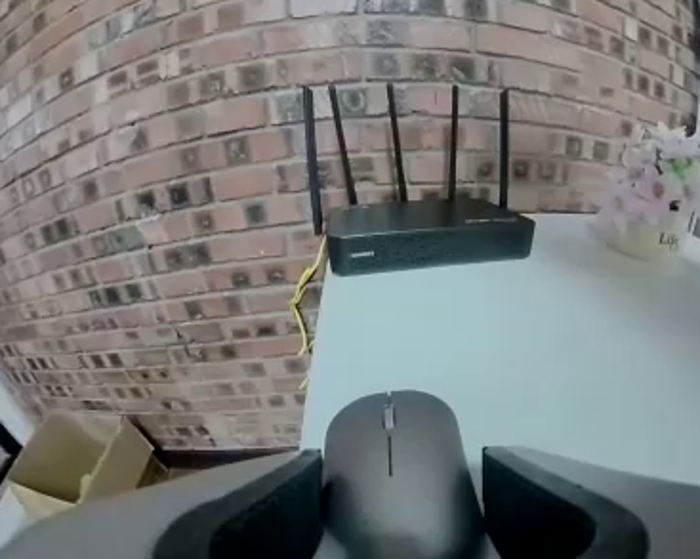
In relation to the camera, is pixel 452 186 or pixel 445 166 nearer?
pixel 452 186

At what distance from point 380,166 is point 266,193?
21.3 centimetres

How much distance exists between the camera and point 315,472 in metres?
0.080

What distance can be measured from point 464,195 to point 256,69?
0.437 meters

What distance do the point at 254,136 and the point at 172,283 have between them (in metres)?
0.353

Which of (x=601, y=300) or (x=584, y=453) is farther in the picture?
(x=601, y=300)

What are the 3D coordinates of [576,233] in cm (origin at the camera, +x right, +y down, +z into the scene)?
(37.0, -8.5, 38.8)

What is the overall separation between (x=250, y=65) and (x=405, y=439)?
57.9 cm

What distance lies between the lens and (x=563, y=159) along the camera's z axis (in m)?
0.481

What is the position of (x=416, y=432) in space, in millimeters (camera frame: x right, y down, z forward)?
(23, 55, 93)

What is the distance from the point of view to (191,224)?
550mm

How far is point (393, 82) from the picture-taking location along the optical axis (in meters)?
0.448

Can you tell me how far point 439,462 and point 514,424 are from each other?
0.214 feet

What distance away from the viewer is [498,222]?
0.996ft

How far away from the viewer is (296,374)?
704 mm

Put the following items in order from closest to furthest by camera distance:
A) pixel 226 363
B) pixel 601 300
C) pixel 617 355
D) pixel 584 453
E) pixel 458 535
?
pixel 458 535, pixel 584 453, pixel 617 355, pixel 601 300, pixel 226 363

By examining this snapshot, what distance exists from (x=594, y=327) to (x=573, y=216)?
1.427ft

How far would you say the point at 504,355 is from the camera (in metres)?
0.168

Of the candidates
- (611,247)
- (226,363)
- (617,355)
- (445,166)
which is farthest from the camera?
(226,363)

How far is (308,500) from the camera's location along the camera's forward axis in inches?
2.87

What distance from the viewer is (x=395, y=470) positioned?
83 mm

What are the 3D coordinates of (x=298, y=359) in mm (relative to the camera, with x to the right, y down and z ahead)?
(-127, 192, 684)

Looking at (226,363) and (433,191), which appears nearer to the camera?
(433,191)
